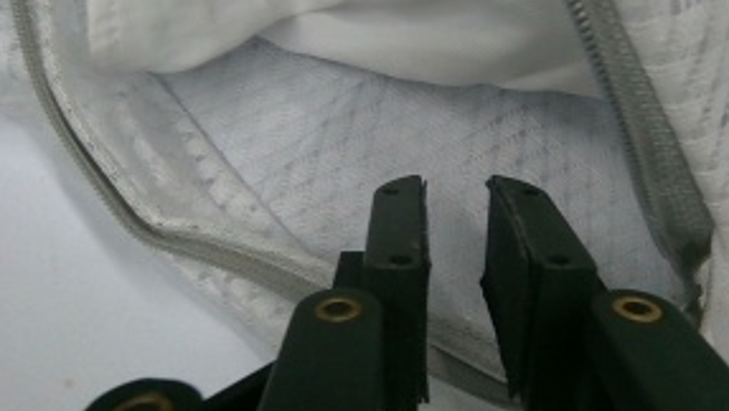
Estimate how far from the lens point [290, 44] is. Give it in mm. 121 mm.
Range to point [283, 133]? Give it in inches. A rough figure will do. 5 in.
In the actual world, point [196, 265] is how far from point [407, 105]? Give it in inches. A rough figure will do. 2 in.
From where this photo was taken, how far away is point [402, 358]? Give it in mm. 75 mm.
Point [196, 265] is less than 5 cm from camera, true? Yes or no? No.
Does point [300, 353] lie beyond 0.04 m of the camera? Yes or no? Yes.
